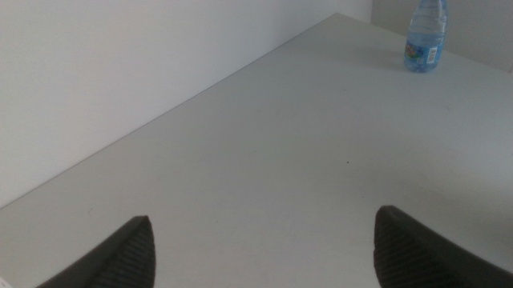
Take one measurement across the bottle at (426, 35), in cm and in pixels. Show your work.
Actual size ~ 6.2 cm
Edge pixels: (408, 32), (444, 38)
Apparent size = sqrt((444 - 408)**2 + (38 - 32)**2) = 36 px
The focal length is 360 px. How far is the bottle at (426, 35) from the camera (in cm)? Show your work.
Depth = focal length * actual size / apparent size = 360 * 6.2 / 36 = 62.0 cm
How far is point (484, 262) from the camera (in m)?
0.08
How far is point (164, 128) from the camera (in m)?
0.70
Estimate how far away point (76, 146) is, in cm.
64.5
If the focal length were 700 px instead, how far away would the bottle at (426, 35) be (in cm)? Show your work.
Depth = focal length * actual size / apparent size = 700 * 6.2 / 36 = 120.6 cm
